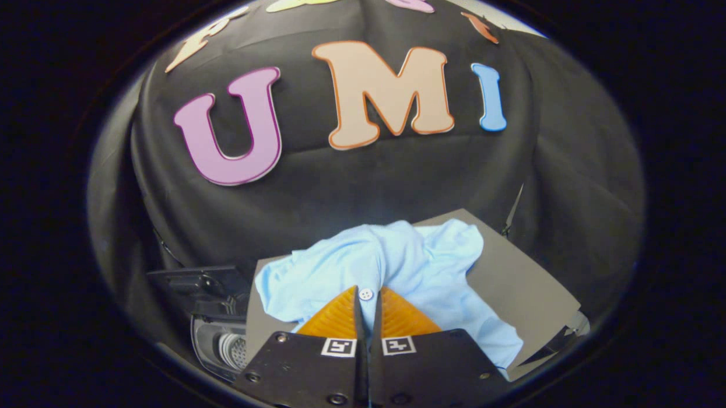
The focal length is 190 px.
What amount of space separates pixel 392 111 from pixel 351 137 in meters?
0.115

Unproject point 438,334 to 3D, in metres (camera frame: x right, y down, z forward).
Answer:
(0.033, 0.067, 0.061)

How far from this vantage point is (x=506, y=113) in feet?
1.438

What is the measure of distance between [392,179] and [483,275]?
0.346 metres

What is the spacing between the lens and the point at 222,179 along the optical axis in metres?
0.385

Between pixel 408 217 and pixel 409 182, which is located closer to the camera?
pixel 409 182

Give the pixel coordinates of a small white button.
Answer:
(366, 294)

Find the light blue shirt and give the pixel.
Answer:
[413, 263]

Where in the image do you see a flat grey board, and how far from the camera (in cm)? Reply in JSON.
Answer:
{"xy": [518, 274], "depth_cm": 17.2}

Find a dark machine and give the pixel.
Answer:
[218, 338]

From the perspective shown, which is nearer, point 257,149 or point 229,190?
point 257,149

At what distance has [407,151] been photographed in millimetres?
443

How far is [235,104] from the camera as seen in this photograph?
288mm

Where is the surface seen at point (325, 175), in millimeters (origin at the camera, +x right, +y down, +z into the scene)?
(-88, -76, 438)

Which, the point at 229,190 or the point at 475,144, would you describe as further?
the point at 475,144

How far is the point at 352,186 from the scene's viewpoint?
468 mm

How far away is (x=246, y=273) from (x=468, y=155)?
865mm

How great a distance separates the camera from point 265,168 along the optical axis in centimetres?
39.4

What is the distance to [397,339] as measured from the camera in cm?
6.2

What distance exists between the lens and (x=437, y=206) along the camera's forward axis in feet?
1.854

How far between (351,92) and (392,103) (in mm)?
94
